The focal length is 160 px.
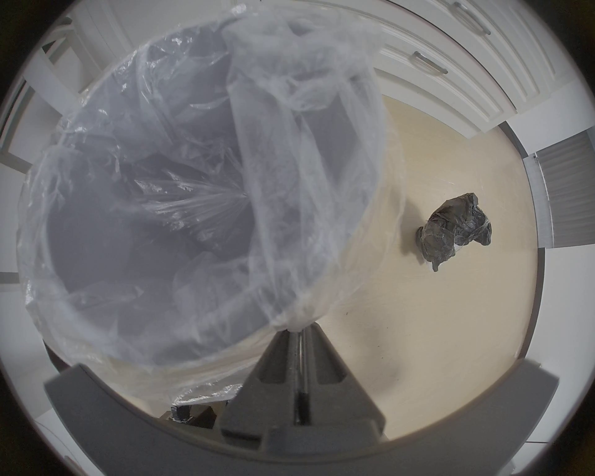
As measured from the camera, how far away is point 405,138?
317 millimetres

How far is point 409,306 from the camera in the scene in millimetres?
281

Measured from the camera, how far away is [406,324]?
27.8 centimetres

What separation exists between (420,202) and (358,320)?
0.291 m

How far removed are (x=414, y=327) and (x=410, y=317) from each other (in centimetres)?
3.4

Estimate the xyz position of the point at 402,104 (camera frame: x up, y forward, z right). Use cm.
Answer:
(39.7, 33.4, 31.1)

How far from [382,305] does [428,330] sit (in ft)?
0.575

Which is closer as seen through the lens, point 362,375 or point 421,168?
point 362,375

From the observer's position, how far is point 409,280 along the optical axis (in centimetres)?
28.5

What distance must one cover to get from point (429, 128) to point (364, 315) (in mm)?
553

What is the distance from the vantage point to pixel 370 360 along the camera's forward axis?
26.6 centimetres

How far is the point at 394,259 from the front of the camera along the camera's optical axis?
0.285 m

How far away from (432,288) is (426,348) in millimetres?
159

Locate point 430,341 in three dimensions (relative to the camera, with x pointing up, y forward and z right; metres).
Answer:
(-0.257, 0.285, 0.334)

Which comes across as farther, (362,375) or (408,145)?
(408,145)

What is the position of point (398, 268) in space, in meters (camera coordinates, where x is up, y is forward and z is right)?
(-0.060, 0.283, 0.201)

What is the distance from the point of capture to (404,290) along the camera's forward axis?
28.2 centimetres

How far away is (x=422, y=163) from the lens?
0.317m

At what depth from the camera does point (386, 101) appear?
326 mm

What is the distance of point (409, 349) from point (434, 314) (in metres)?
0.101
